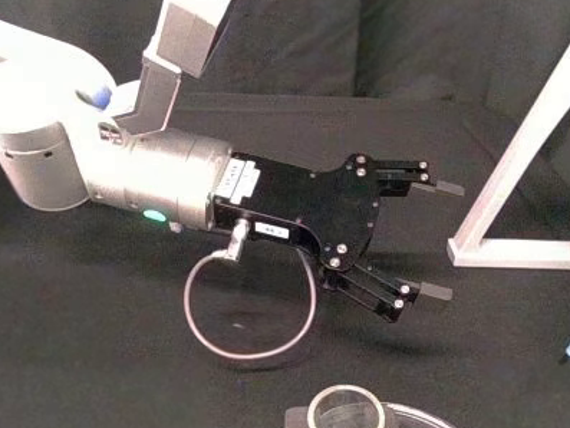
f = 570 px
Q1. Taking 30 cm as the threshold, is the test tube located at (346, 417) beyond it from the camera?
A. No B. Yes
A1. A.

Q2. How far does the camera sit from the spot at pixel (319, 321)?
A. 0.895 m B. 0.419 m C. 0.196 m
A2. B.

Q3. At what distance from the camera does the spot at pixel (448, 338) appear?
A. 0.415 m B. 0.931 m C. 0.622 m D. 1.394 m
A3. A.

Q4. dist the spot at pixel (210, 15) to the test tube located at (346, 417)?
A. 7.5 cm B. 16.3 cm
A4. B.

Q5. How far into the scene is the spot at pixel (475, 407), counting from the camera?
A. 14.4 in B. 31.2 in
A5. A.

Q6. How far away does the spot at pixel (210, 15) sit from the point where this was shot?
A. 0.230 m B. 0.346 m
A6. A.

